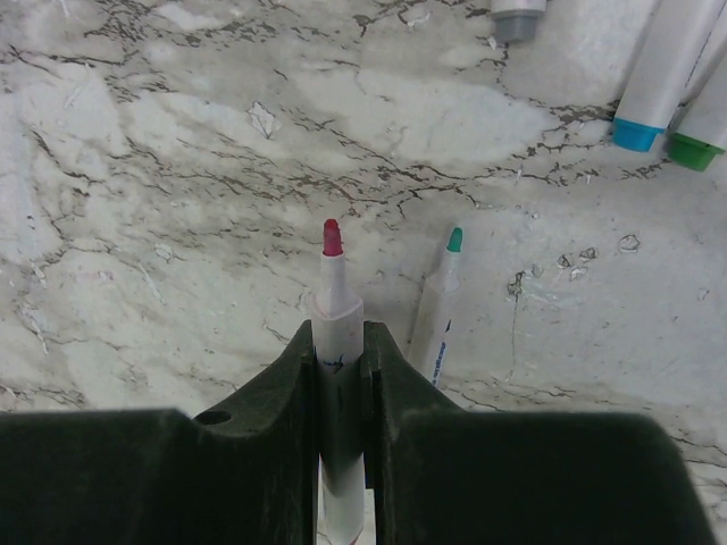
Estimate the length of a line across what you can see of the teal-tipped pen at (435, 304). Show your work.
Physical span: about 1.2 cm
Edges: (420, 301), (453, 308)
Apparent span = sqrt((453 - 420)^2 + (308 - 301)^2) = 34 px
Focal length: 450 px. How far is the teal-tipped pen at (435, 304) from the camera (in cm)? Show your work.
Depth = focal length * physical span / apparent span = 450 * 1.2 / 34 = 15.9 cm
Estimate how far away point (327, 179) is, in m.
0.148
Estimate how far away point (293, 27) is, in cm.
13.1
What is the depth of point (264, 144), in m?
0.148
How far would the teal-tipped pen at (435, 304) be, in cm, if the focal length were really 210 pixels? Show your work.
Depth = focal length * physical span / apparent span = 210 * 1.2 / 34 = 7.4 cm
